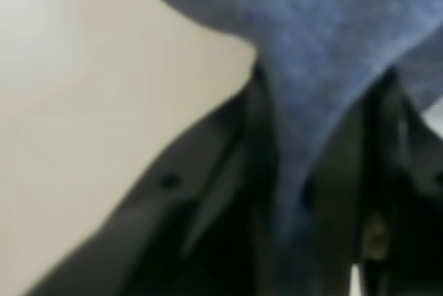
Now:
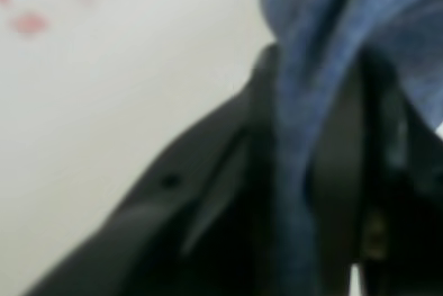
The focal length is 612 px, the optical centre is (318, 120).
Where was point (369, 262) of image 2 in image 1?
on the gripper
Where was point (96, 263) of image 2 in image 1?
on the gripper
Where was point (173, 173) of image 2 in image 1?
on the gripper
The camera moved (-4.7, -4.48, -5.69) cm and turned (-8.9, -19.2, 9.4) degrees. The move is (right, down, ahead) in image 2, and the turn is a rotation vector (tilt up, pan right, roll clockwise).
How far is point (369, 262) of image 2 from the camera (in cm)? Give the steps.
Same point in image 1: it moves with the camera, so can't triangulate
Depth: about 10.1 cm
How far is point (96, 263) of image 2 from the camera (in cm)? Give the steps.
Same point in image 1: it moves with the camera, so can't triangulate
Depth: about 7.0 cm
